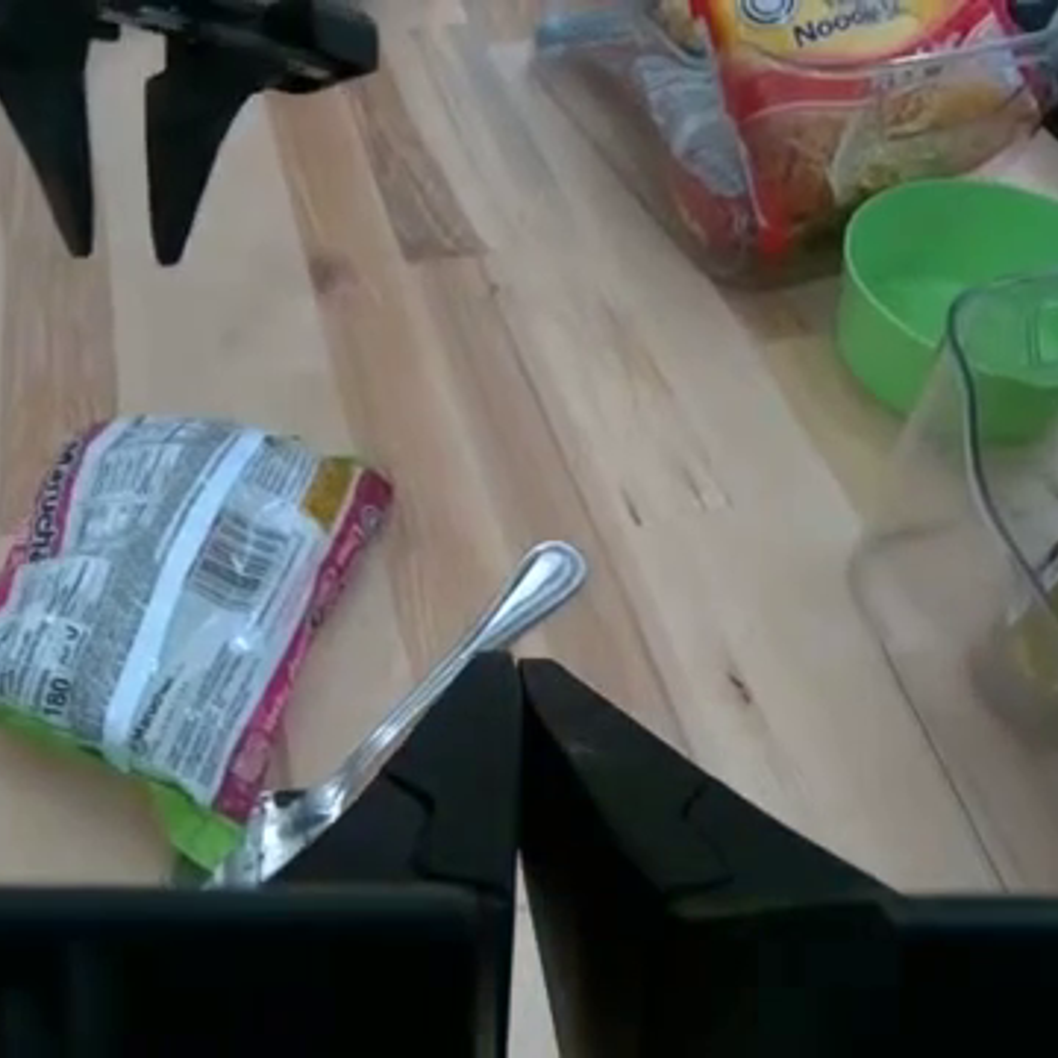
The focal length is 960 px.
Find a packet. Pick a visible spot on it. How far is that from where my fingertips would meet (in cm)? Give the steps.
Where the fingertips would meet: at (526, 701), depth ≈ 10.9 cm
Packet: at (124, 648), depth ≈ 27.2 cm
Forward = object depth - fingertip depth = 27.2 - 10.9 = 16.3 cm
Right of the fingertips ≈ -9.8 cm
Down from the fingertips ≈ 1.3 cm
Straight-line distance = √(forward² + right² + down²) = √(16.3² + (-9.8)² + 1.3²) = 19.1 cm
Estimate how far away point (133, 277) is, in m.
0.43
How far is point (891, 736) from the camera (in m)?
0.30
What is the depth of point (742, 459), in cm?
37.0
